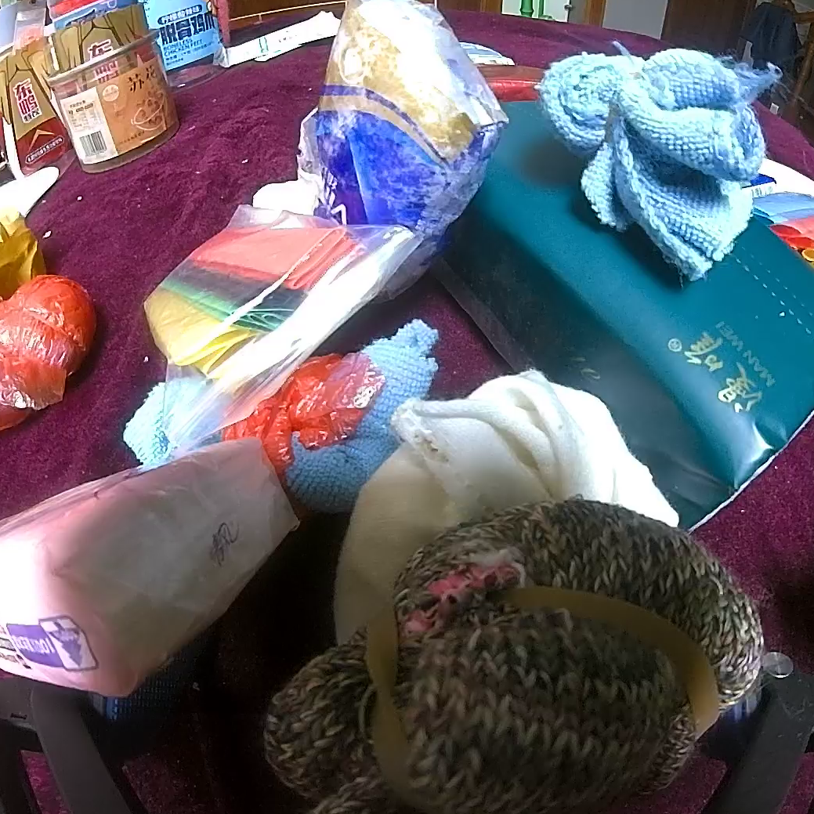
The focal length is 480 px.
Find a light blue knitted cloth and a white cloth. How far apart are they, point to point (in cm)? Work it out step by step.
Light blue knitted cloth: pixel (660, 139), depth ~ 7.1 cm
White cloth: pixel (511, 444), depth ~ 8.2 cm
Gap across the image ~ 6.4 cm
Depth gap = 8.2 - 7.1 = 1.1 cm
Straight-line distance = sqrt(gap across the image**2 + depth gap**2) = sqrt(6.4**2 + 1.1**2) = 6.5 cm
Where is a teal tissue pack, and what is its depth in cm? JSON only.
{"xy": [652, 319], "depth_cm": 8.6}
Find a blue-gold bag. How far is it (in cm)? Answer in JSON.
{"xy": [401, 115], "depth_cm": 7.9}
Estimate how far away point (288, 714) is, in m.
0.056
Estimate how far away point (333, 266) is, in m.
0.095
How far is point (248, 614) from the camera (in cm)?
10.4
